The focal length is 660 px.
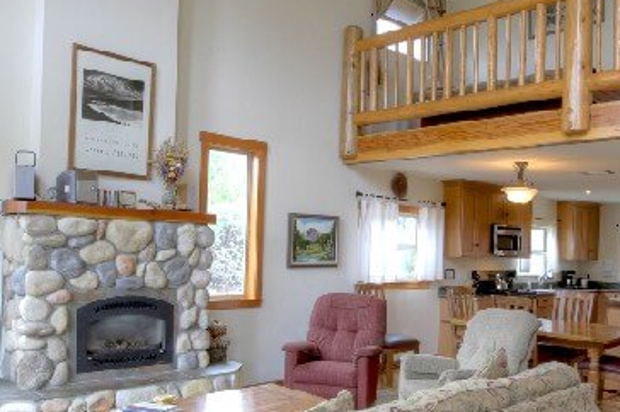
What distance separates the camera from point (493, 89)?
5050 millimetres

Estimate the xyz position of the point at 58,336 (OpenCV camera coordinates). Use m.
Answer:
(-1.64, 0.89, 4.61)

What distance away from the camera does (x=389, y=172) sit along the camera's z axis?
7.42 meters

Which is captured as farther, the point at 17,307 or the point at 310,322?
the point at 310,322

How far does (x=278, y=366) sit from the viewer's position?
6400mm

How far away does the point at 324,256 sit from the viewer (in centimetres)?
679

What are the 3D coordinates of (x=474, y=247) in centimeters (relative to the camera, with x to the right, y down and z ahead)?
(209, 53, 809)

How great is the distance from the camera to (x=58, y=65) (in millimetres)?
5110

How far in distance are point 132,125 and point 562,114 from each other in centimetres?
325

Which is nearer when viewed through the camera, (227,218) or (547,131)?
(547,131)

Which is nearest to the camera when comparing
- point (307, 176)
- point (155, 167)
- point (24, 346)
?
point (24, 346)

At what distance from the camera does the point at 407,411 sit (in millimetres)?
2296

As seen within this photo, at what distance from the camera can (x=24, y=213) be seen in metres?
4.58

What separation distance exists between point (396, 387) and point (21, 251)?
147 inches

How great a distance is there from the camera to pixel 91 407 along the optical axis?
4509mm

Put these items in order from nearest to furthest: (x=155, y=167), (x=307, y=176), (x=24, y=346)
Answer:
(x=24, y=346) → (x=155, y=167) → (x=307, y=176)

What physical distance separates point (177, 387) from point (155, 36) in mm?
2734

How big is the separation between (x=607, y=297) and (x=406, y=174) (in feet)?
13.3

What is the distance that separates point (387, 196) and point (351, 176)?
1.95 feet

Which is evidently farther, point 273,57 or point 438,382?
point 273,57

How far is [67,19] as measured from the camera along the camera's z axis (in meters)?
5.16

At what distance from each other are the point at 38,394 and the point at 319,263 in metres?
3.02

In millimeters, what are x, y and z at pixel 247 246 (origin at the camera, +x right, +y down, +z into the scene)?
(-548, 393, 6318)
